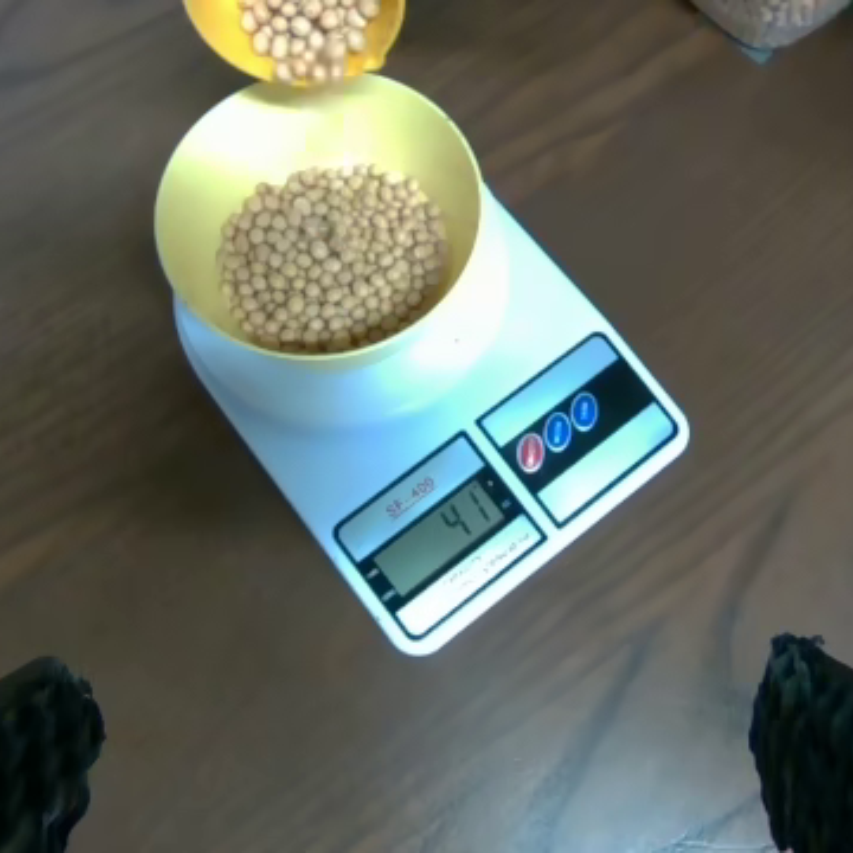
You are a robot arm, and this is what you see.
the small round pale-yellow bowl @ (195, 190) vertical displacement from fingertip boresight, wrist camera:
up 1.0 inches
gap fingertips the small round tan beans @ (335, 249):
9.4 inches
range to the white rounded-rectangular digital kitchen scale @ (574, 297) from gripper tips:
10.3 inches
the small round pale-yellow bowl @ (195, 190) left-right offset from the jaws:
left 3.4 inches
